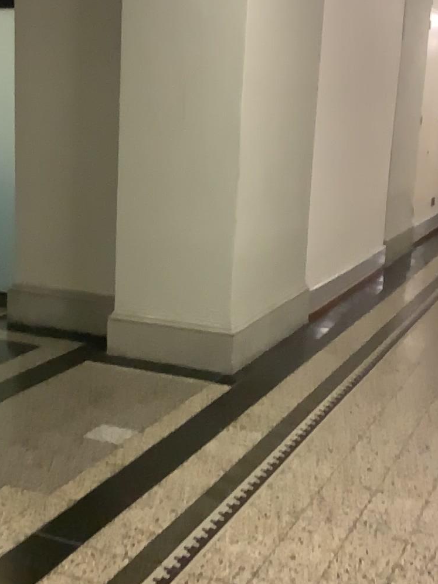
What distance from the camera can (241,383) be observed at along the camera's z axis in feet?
16.2

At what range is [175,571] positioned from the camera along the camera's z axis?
3.10 m

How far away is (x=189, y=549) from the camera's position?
3.26m

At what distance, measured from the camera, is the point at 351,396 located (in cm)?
490

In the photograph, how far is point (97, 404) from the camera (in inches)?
182

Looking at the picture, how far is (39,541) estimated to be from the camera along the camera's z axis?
3251 mm

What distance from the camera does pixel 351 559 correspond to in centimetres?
327
